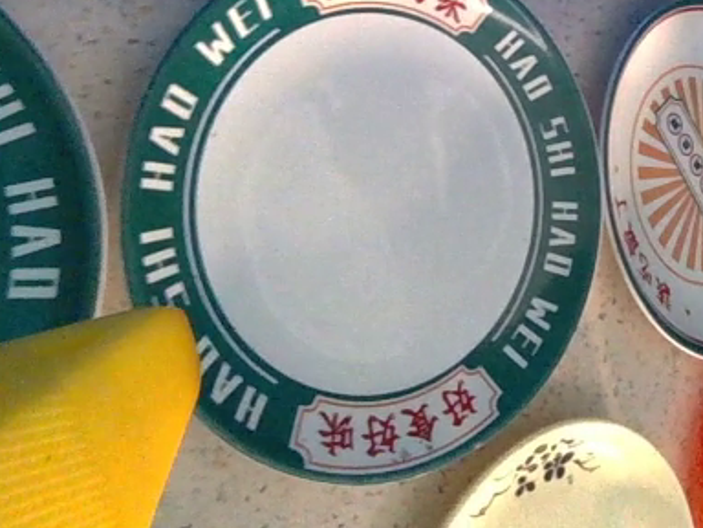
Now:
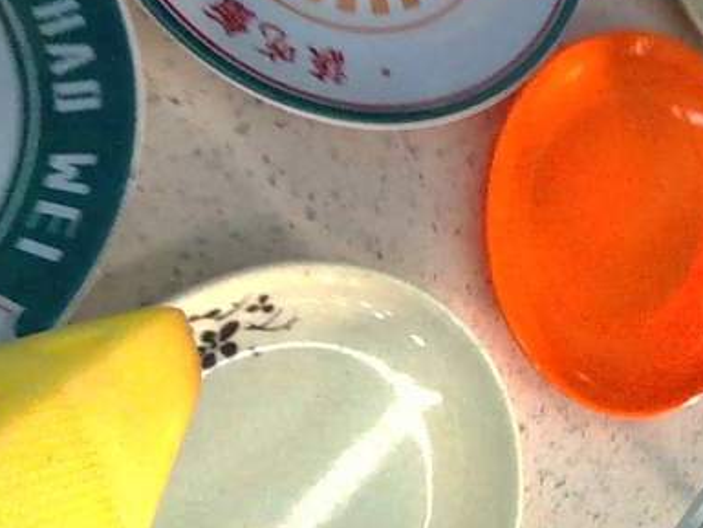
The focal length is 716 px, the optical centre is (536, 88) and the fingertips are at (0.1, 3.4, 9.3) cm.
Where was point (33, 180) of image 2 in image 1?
[520, 310]
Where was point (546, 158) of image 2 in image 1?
out of view
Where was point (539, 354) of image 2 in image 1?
out of view
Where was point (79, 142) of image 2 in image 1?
[550, 294]
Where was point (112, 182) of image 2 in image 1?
[564, 327]
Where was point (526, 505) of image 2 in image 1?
out of view
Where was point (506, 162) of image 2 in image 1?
out of view
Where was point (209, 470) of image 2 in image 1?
out of view
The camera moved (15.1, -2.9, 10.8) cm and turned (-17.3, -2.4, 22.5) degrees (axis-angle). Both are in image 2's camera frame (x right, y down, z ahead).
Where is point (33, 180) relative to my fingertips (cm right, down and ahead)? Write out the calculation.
Match in image 1: (520, 310)
Lens distortion: small
Corrected for the turn = (520, 310) rotated by (17.3, 2.4, -22.5) degrees = (591, 77)
Shift in x = 591 − 33 = 558 px
Pixels from centre = 591 − 536 = 55 px
Depth = (focal length × move right − pixels from centre × move ahead) / shift = (716 × 15.1 − 55 × 10.8) / 558 = (10811.6 − 594) / 558 = 10217.6 / 558 = 18.3 cm
Right of the camera ≈ -13.0 cm
Down from the camera ≈ 2.4 cm
Offset = (right, down, depth) − fingertips = (-13.0, 2.4, 18.3) − (0.1, 3.4, 9.3) = (-13.1, -1.0, 9.0) cm
Between the fingers? no
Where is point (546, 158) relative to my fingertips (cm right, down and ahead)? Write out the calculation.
Match in image 1: out of view, so can't triangulate
Depth ≈ 27.7 cm
Right of the camera = (x − centre x) × depth / focal length = (546 − 536) × 27.7 / 716 = 0.4 cm
Down from the camera = (y − centre y) × depth / focal length = (158 − 88) × 27.7 / 716 = 2.7 cm
Offset = (right, down, depth) − fingertips = (0.4, 2.7, 27.7) − (0.1, 3.4, 9.3) = (0.3, -0.7, 18.4) cm
Between the fingers? no
